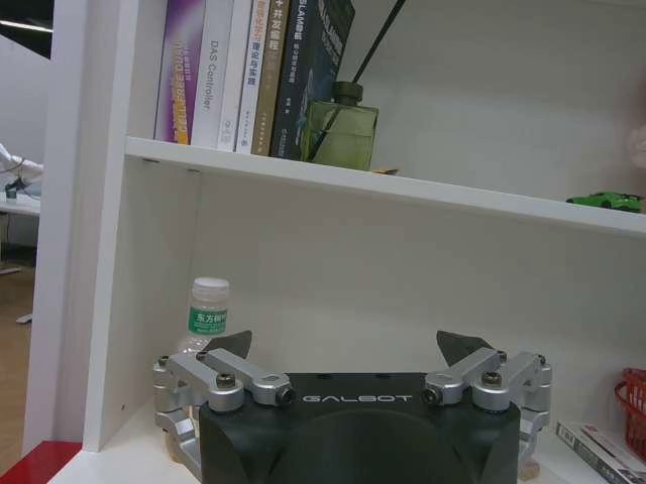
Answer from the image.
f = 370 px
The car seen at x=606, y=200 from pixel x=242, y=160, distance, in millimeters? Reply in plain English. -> Taking depth into account, the car seen at x=606, y=200 and pixel x=242, y=160 are 383 mm apart.
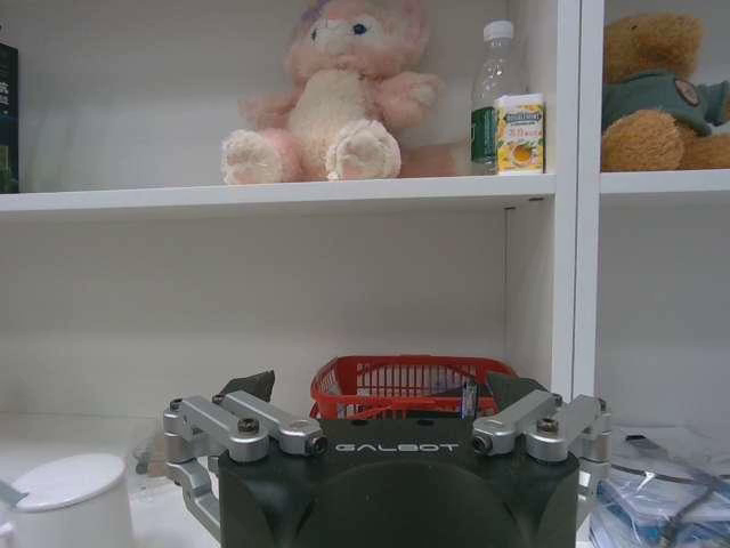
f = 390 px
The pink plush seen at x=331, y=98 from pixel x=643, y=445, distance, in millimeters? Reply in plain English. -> Taking depth into account, the pink plush seen at x=331, y=98 and pixel x=643, y=445 are 538 mm apart.
